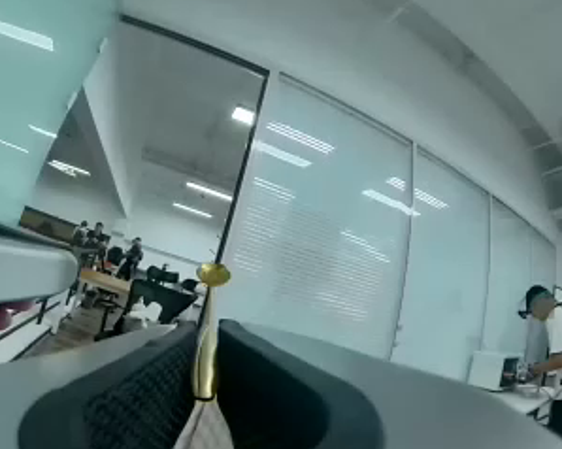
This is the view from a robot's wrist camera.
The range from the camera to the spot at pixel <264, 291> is 1.33 m.
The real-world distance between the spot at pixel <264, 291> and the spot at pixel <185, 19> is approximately 1.48 m.
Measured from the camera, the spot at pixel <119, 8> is 1.05 m away.
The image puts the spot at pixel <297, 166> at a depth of 1.49 m.
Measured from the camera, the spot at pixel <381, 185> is 1.75 m away.
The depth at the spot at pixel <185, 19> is 1.25 m.
